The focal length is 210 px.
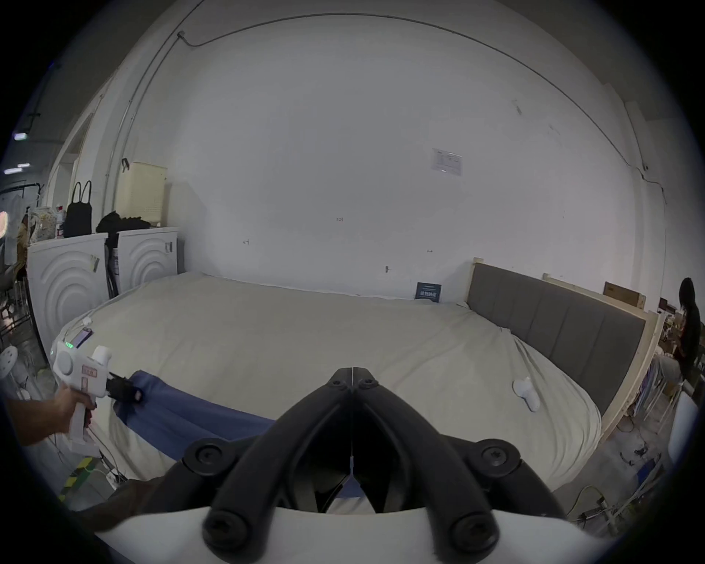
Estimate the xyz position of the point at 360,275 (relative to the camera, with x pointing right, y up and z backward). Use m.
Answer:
(0.052, 0.041, -1.360)

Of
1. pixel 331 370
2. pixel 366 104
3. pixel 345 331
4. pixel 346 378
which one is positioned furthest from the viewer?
pixel 366 104

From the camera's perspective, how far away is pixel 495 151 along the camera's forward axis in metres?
1.143

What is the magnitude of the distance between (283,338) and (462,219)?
1319 mm

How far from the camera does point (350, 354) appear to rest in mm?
623

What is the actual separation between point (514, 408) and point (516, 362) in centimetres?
25.0

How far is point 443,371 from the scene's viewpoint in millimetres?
559

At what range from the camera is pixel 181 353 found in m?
0.451

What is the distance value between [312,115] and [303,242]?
922mm

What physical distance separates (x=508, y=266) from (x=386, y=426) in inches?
68.71

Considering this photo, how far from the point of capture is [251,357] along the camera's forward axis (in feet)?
1.735

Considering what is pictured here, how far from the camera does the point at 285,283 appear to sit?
1.377 meters

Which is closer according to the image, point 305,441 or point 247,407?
point 305,441

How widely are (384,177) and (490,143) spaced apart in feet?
3.078

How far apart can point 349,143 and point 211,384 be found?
4.726 ft

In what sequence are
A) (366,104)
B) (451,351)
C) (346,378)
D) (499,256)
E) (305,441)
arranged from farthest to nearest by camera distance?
(499,256)
(366,104)
(451,351)
(346,378)
(305,441)

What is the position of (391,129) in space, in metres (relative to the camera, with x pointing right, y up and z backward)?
(0.263, 1.038, -1.152)

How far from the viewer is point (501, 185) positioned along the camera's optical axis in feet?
3.944

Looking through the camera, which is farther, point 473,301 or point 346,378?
point 473,301

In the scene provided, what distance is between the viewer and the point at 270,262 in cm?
135.0

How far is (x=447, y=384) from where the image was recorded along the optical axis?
1.640ft

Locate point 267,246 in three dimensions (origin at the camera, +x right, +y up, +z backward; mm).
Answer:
(-577, 243, -1329)

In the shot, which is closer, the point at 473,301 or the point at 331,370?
the point at 331,370
